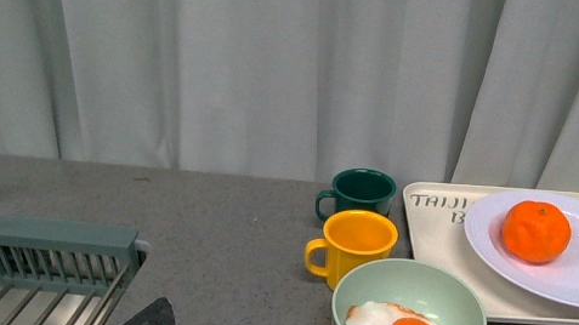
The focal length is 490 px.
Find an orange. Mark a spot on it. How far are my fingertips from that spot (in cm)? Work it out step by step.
Where the fingertips would meet: at (377, 316), depth ≈ 10.2 cm
Orange: at (535, 229), depth ≈ 54.8 cm
Forward = object depth − fingertip depth = 54.8 − 10.2 = 44.6 cm
Right of the fingertips ≈ 22.5 cm
Down from the fingertips ≈ -1.6 cm
Total distance = √(forward² + right² + down²) = √(44.6² + 22.5² + (-1.6)²) = 50.0 cm
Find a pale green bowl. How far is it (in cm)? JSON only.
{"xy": [419, 286], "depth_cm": 47.8}
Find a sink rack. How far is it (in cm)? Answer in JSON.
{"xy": [39, 290], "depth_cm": 60.5}
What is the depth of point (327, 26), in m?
0.610
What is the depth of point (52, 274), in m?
0.623
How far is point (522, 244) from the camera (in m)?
0.557
